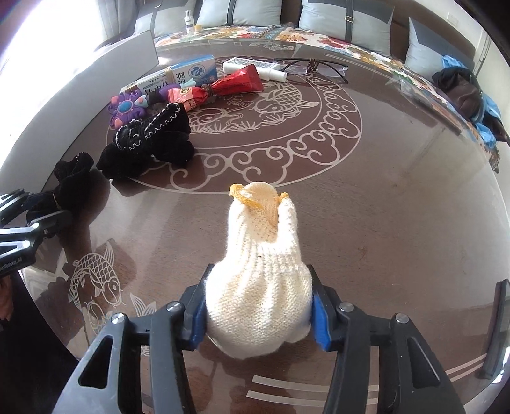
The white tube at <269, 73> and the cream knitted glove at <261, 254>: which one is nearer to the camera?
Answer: cream knitted glove
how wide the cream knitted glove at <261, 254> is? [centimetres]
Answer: 5.1
